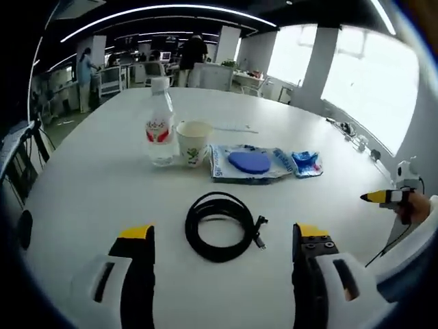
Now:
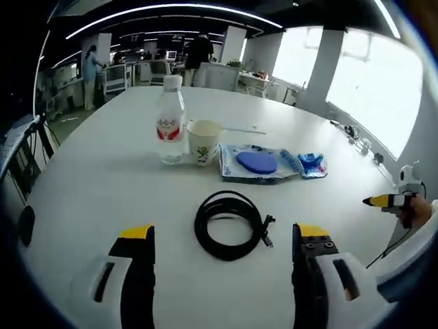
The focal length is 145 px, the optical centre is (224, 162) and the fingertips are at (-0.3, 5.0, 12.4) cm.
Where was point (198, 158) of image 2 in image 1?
[189, 160]
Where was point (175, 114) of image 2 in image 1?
[164, 116]
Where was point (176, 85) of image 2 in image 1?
[163, 87]
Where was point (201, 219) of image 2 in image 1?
[192, 220]
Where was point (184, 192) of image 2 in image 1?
[175, 193]
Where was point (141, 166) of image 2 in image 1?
[134, 169]
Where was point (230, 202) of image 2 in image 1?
[221, 203]
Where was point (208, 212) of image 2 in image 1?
[199, 213]
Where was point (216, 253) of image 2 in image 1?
[207, 254]
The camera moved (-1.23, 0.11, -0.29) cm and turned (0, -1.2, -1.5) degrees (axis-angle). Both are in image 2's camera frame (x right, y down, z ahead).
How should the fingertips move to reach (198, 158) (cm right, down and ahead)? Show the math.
Match in image 1: (189, 160)
Lens distortion: small
With the camera's turn undone = (189, 160) rotated by (0, 1.2, 1.5) degrees = (192, 159)
Shift in x = 192 - 198 = -6 px, too small to triangulate
Depth: about 28.7 cm
Right of the camera: about -5.0 cm
Down from the camera: about -0.9 cm
Offset = (right, down, depth) - fingertips = (-5.0, -0.9, 28.7) - (-0.3, 5.0, 12.4) = (-4.7, -5.9, 16.3) cm
Between the fingers? no
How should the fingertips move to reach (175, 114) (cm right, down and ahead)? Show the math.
Match in image 1: (164, 116)
Lens distortion: small
With the camera's turn undone = (164, 116) rotated by (0, 1.2, 1.5) degrees = (169, 115)
Shift in x = 169 - 175 = -6 px, too small to triangulate
Depth: about 22.4 cm
Right of the camera: about -8.1 cm
Down from the camera: about -8.2 cm
Offset = (right, down, depth) - fingertips = (-8.1, -8.2, 22.4) - (-0.3, 5.0, 12.4) = (-7.8, -13.2, 10.0) cm
Between the fingers? no
